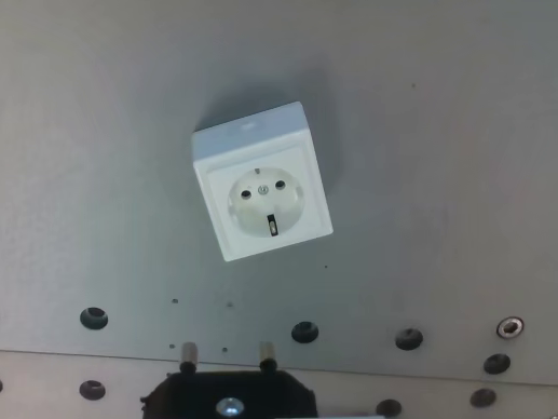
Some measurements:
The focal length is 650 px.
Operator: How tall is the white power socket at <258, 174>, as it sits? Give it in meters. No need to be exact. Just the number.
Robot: 0.05
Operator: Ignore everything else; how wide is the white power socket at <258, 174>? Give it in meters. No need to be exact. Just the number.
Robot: 0.06
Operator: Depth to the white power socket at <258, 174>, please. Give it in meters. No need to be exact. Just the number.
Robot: 0.34
